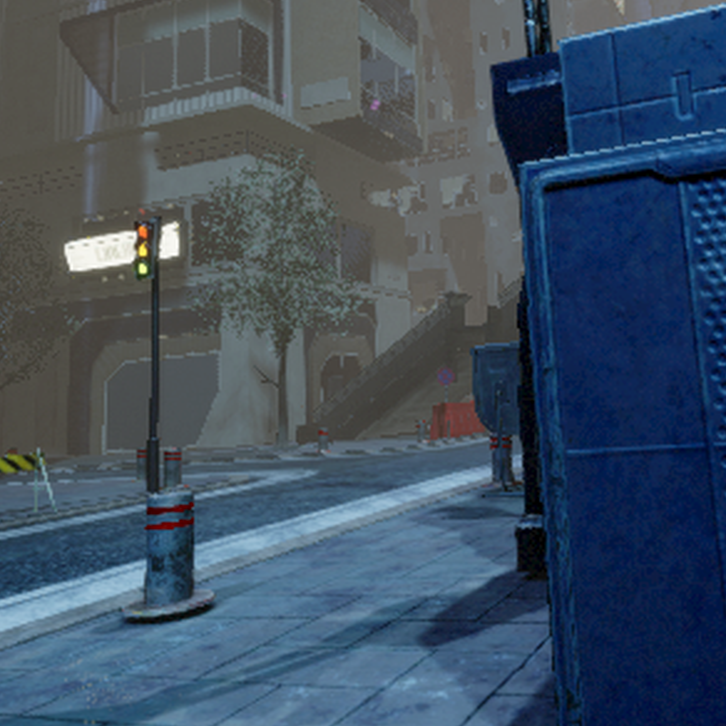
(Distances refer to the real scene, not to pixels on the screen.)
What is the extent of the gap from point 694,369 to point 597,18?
78.1m

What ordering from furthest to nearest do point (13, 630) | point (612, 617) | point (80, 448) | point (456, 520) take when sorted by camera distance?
point (80, 448), point (456, 520), point (13, 630), point (612, 617)

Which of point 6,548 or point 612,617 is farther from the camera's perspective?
point 6,548

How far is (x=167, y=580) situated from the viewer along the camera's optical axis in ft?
15.2

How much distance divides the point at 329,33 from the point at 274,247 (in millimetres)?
12007

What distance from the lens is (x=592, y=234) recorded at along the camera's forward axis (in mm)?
2074

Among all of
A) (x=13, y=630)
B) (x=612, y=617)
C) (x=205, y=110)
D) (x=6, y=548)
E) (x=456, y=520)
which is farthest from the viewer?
(x=205, y=110)

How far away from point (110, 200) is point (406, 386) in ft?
48.6

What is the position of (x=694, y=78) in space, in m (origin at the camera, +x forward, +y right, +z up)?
(1.94, 0.89, 0.77)

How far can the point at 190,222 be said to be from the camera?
100ft

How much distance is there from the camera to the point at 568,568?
2107 millimetres

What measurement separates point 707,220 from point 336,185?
33137 mm

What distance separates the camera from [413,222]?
159 feet

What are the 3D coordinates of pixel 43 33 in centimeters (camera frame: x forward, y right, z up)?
(3444, -1285, 1377)

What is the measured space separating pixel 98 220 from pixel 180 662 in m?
31.2

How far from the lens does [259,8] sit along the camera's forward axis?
3127cm

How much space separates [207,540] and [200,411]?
22.8 m

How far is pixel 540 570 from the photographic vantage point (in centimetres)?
441

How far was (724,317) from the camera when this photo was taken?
190cm

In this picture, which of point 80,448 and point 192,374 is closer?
point 192,374

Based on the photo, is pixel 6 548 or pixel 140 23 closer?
pixel 6 548

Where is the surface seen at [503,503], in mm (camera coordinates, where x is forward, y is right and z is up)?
(7782, 1387, -1309)

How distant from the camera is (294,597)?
15.6 feet
